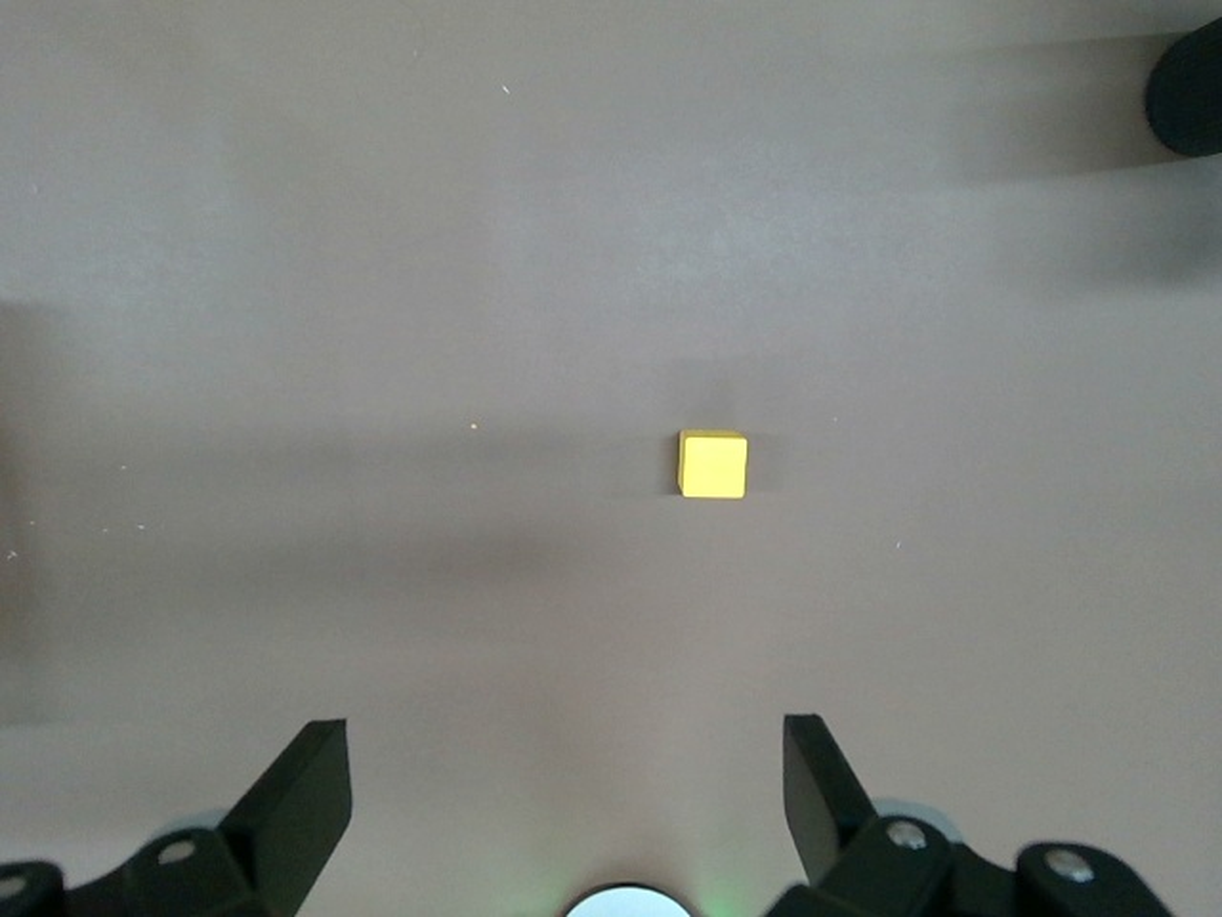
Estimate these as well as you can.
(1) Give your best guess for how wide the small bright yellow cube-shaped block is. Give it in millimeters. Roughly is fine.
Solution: Approximately 52 mm.
